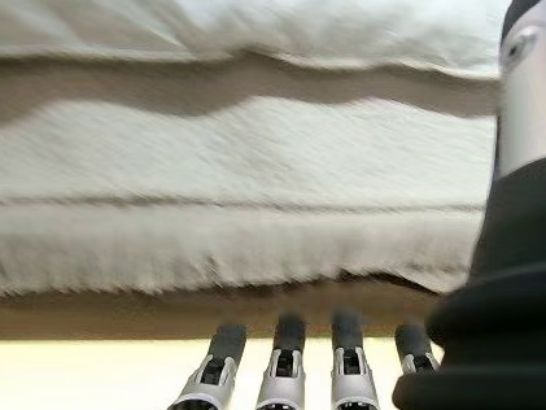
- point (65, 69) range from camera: 29.5cm.
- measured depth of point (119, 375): 38.5cm.
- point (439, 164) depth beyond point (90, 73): 5.5cm.
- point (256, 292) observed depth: 32.7cm.
